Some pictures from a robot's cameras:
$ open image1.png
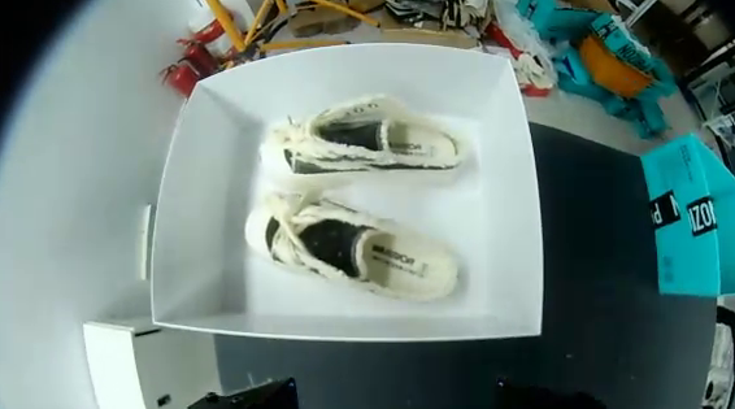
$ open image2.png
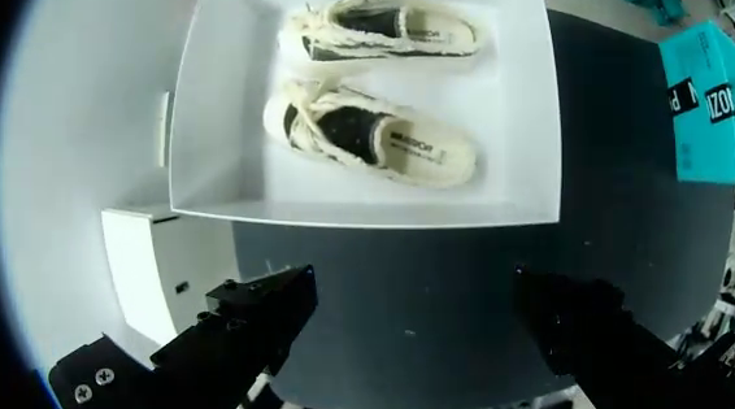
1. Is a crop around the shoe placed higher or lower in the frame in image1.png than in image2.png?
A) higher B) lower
B
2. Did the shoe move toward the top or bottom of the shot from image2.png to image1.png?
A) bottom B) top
A
